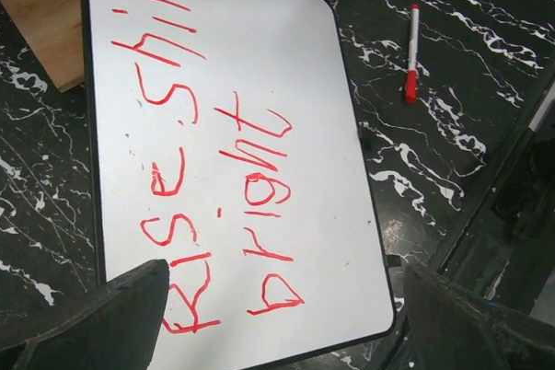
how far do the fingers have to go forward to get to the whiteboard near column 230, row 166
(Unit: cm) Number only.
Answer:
17.9
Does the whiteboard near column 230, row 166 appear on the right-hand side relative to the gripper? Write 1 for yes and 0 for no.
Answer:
0
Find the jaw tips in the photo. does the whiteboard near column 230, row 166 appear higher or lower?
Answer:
higher
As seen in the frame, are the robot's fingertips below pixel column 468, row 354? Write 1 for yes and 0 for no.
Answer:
0
